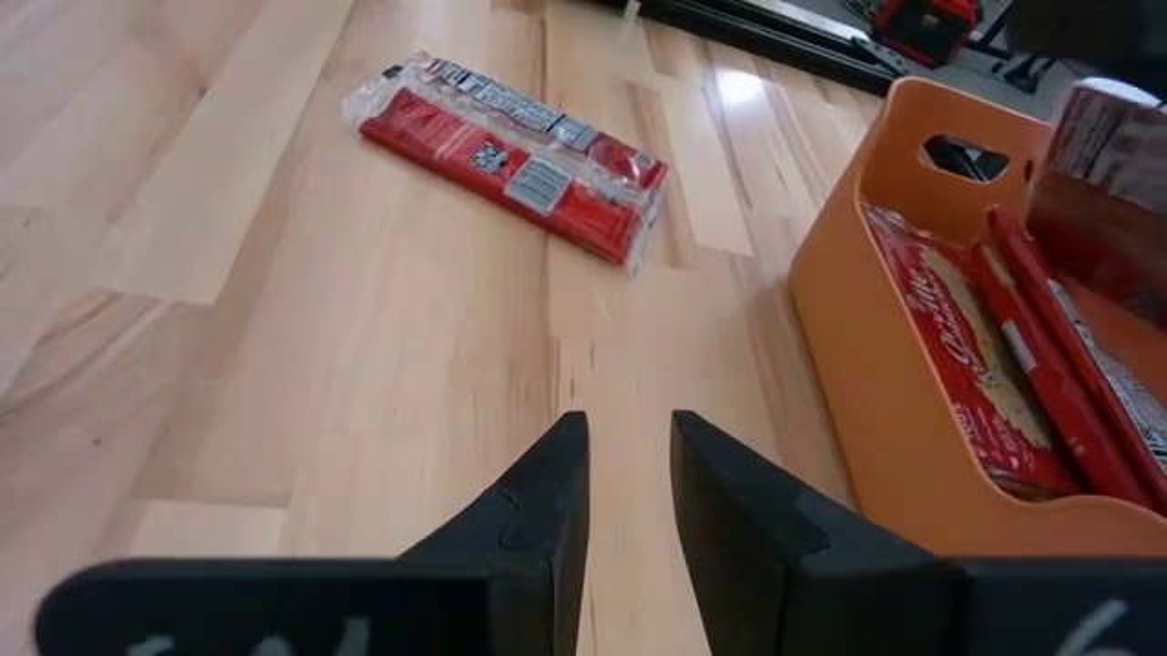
Operator: In this image, is the barcode at (537, 188) narrower than 0.07m?
Robot: Yes
Operator: I'd like to know which is nearer the camera: the basket at (925, 491) or the barcode at (537, 188). Answer in a sentence.
Robot: From the camera's viewpoint, the closer of the basket at (925, 491) and the barcode at (537, 188) is the basket.
